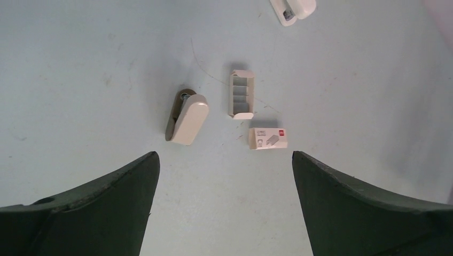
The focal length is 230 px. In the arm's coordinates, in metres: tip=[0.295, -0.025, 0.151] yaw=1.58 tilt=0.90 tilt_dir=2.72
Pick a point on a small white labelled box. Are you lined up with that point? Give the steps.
Small white labelled box: pixel (266, 138)
Going straight down, the gripper lands at: (178, 137)
Offset right in the image ≈ 0.127 m
Offset up in the image ≈ -0.010 m
Image right, in the arm's axes = (cos(yaw), sin(yaw)) = (cos(1.58), sin(1.58)) = (-0.009, 1.000)
Image up, in the arm's axes = (-sin(yaw), cos(yaw)) = (-1.000, -0.009)
Move = offset right · image right + offset up · image up = 0.127 · (-0.009, 1.000) + (-0.010) · (-1.000, -0.009) = (0.009, 0.127) m
Target = tip + move = (0.295, -0.025) + (0.009, 0.127) = (0.304, 0.102) m
Length of the move = √(0.009² + 0.127²) = 0.127 m
Lined up (within 0.02 m)? 0.127 ≥ 0.02, so no
